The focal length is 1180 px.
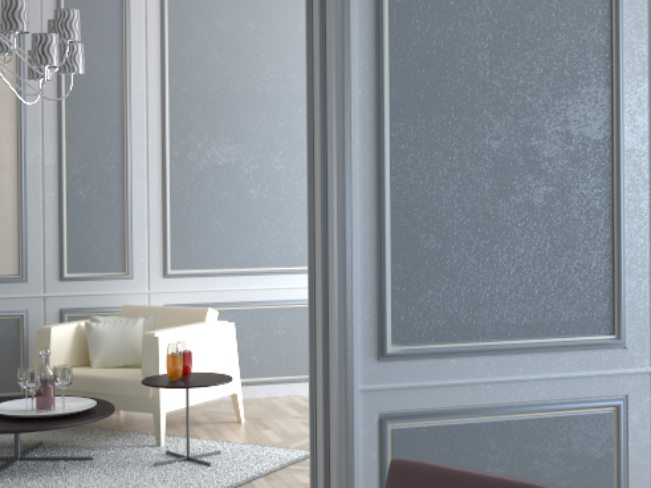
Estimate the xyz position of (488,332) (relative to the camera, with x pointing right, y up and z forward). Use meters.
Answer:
(0.50, -0.27, 3.57)

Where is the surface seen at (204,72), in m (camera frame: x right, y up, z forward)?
(-0.71, 1.02, 6.96)

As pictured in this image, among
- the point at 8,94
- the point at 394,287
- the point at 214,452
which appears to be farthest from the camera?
the point at 8,94

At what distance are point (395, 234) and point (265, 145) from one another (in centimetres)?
369

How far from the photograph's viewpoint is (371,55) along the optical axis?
344 cm

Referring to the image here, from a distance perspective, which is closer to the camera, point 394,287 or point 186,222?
point 394,287

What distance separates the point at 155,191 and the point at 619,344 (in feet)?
12.5

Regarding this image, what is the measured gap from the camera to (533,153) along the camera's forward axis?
11.8 feet

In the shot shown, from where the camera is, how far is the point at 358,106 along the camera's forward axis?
11.3 feet

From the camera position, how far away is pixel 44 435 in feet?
20.0

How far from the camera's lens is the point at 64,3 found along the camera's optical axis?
6.74 meters

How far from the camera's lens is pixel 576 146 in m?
3.63

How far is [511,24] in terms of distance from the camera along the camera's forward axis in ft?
11.7

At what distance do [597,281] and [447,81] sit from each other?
0.79 m

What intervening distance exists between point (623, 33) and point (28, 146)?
4034 millimetres

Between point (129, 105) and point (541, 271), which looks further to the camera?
point (129, 105)

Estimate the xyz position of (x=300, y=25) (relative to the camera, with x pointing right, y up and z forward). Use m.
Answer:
(-0.15, 1.33, 7.11)

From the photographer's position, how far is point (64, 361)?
622 cm

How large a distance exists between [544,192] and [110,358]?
3289 mm

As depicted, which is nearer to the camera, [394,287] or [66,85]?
[394,287]

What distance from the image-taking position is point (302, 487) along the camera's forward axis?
4982 millimetres

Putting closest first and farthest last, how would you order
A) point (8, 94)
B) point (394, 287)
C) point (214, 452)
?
point (394, 287) → point (214, 452) → point (8, 94)

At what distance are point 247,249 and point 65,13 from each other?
2242 millimetres
